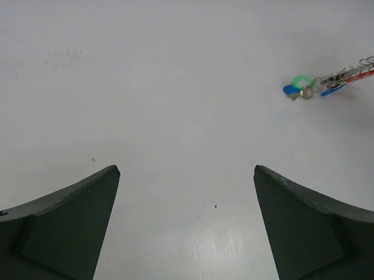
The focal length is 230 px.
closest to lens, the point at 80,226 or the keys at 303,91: the point at 80,226
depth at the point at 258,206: 0.312 m
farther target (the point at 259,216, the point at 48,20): the point at 48,20
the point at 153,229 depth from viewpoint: 0.276 m
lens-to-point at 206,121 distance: 0.363 m
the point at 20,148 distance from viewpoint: 0.295 m
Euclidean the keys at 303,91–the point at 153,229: 0.354 m
